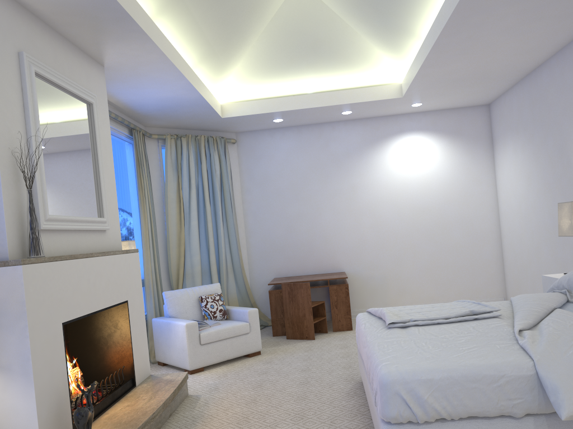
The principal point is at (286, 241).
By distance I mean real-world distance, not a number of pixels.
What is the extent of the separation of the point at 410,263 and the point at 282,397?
327 centimetres

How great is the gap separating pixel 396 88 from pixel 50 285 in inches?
164

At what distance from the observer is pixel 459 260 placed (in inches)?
243

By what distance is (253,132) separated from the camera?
6336 millimetres

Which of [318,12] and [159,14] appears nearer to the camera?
[159,14]

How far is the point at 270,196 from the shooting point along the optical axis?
6.33m

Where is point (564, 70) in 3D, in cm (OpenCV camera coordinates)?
(238, -146, 424)

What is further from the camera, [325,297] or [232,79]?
[325,297]

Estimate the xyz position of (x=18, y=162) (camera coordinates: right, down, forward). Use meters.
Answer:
(-1.36, -0.40, 2.51)

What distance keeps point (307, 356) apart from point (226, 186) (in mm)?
2492

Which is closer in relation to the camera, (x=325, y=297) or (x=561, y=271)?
(x=561, y=271)

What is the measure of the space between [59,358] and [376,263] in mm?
4380

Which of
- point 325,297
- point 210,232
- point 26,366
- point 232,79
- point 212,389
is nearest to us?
point 26,366

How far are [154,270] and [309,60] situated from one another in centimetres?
274

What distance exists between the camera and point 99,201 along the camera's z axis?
3.36m

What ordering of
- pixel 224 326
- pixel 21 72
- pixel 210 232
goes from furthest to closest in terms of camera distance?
1. pixel 210 232
2. pixel 224 326
3. pixel 21 72

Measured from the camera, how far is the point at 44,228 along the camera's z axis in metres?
2.64

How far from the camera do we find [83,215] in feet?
10.3

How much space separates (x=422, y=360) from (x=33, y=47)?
2636 mm

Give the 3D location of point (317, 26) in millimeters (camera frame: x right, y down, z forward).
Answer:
(305, -2107, 4859)

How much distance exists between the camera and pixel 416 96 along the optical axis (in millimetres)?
5402

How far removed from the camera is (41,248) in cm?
248

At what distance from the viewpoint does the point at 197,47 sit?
4305 millimetres
